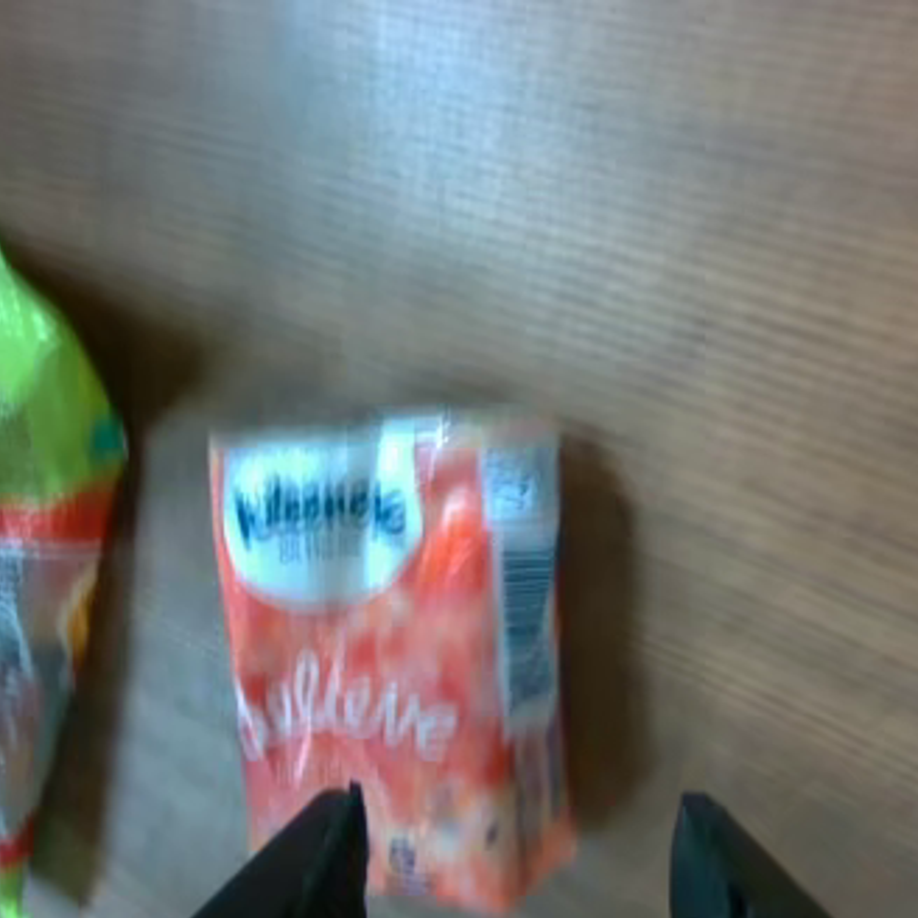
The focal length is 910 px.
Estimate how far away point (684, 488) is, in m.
0.15
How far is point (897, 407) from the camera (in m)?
0.13
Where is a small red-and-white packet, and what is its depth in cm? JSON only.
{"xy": [387, 519], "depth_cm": 13.1}
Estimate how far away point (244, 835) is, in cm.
18.9
